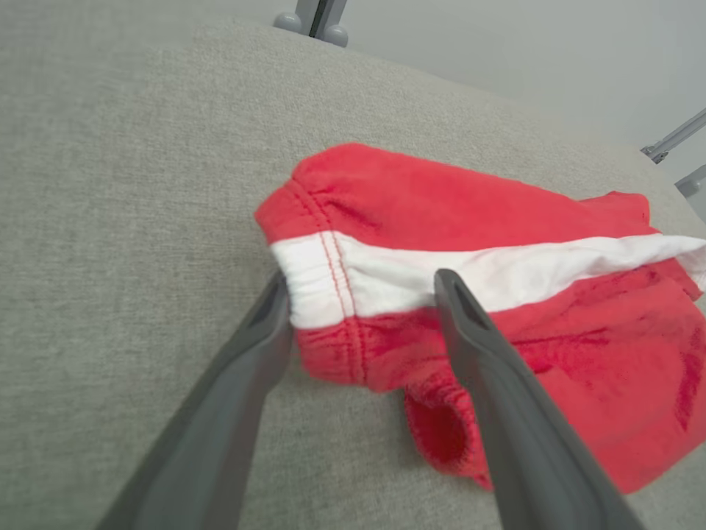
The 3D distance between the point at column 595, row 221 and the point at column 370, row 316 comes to 16 centimetres.
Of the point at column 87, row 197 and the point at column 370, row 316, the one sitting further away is the point at column 87, row 197.
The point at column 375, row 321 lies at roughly 10 centimetres from the camera.
